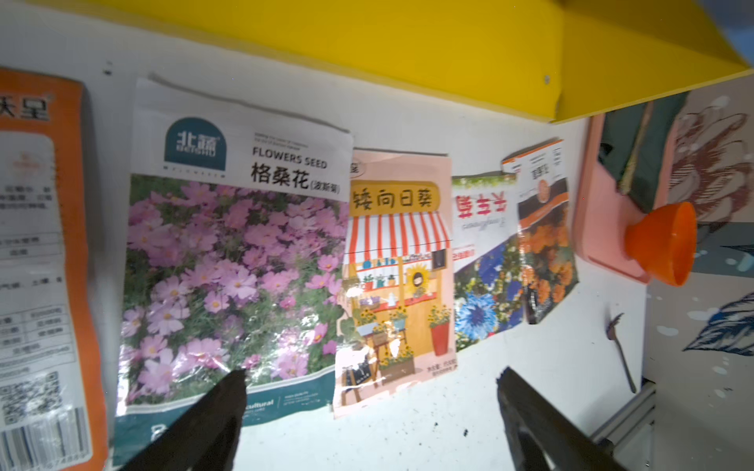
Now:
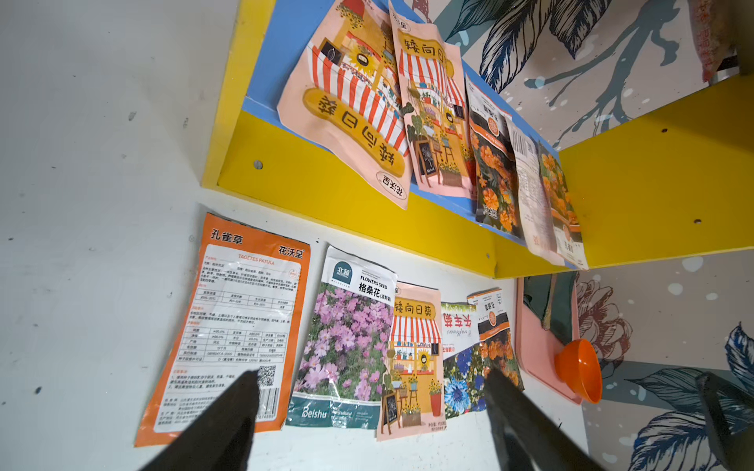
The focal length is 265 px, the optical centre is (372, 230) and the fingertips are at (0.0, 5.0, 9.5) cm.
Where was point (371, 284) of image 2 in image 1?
[283, 164]
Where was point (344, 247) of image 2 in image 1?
[196, 81]
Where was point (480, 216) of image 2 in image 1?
out of view
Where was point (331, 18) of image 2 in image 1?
out of view
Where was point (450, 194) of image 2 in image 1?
out of view
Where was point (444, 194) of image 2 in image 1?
out of view
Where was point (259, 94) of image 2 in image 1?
out of view
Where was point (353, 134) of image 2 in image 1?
out of view
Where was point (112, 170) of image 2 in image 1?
out of view
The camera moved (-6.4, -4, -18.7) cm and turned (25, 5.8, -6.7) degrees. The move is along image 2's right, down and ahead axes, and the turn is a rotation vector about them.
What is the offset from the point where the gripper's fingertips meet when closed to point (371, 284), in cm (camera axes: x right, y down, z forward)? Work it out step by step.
Match in image 1: (283, 164)
Lens distortion: small
Corrected for the turn = (283, 164) rotated by (-25, -5.8, 6.7) degrees = (256, 269)
Disparity in x = 256 − 371 = -115 px
Pixels from centre = 256 − 372 = -116 px
Depth = (focal length × move right − pixels from centre × move ahead) ÷ disparity = (265 × (-6.4) − (-116) × (-18.7)) ÷ (-115) = (-1696 − 2169.2) ÷ (-115) = -3865.2 ÷ (-115) = 33.6 cm
Right of the camera ≈ -0.1 cm
Down from the camera ≈ 6.5 cm
Offset = (right, down, depth) − fingertips = (-0.1, 6.5, 33.6) − (0.0, 5.0, 9.5) = (-0.1, 1.5, 24.1) cm
Would the fingertips close on that exact spot? no
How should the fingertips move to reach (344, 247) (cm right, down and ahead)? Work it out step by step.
Match in image 1: (196, 81)
Lens distortion: small
Corrected for the turn = (196, 81) rotated by (-25, -5.8, 6.7) degrees = (196, 186)
Disparity in x = 196 − 344 = -148 px
Pixels from centre = 196 − 372 = -176 px
Depth = (focal length × move right − pixels from centre × move ahead) ÷ disparity = (265 × (-6.4) − (-176) × (-18.7)) ÷ (-148) = (-1696 − 3291.2) ÷ (-148) = -4987.2 ÷ (-148) = 33.7 cm
Right of the camera = (x − centre x) × depth ÷ focal length = (344 − 372) × 33.7 ÷ 265 = -3.6 cm
Down from the camera = (y − centre y) × depth ÷ focal length = (247 − 230) × 33.7 ÷ 265 = 2.2 cm
Offset = (right, down, depth) − fingertips = (-3.6, 2.2, 33.7) − (0.0, 5.0, 9.5) = (-3.6, -2.8, 24.2) cm
Would the fingertips close on that exact spot? no
